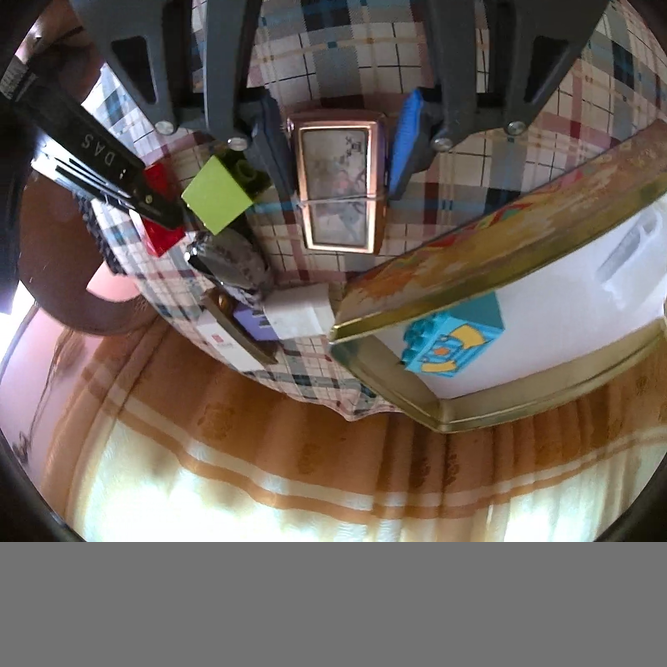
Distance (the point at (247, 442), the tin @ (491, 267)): 20.1 inches
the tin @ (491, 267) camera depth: 3.7 inches
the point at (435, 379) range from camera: 8.3 inches
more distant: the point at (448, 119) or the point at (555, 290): the point at (555, 290)
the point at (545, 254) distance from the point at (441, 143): 2.3 inches
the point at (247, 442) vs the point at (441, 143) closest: the point at (441, 143)
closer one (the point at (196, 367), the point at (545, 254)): the point at (545, 254)
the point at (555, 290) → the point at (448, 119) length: 5.7 inches
